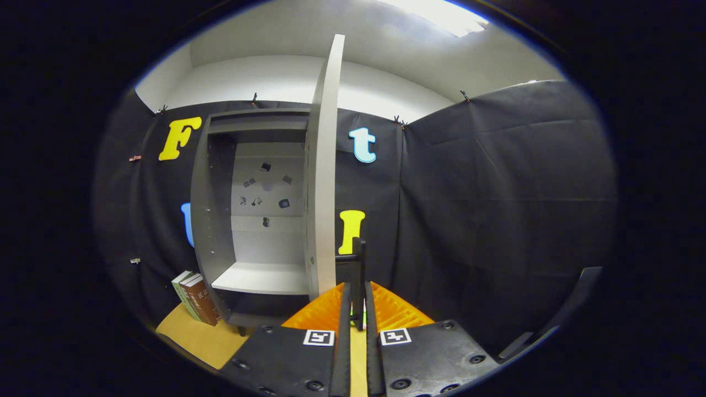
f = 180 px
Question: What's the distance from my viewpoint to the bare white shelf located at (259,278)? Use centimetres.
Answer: 52.3 centimetres.

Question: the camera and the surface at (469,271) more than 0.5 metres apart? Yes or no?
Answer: Yes.

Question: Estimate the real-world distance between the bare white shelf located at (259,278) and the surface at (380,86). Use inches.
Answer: 84.6 inches.

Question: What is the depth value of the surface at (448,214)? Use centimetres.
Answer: 104.6 centimetres.

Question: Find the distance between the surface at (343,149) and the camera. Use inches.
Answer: 51.7 inches.

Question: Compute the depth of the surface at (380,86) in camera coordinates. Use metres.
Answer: 1.551 metres.

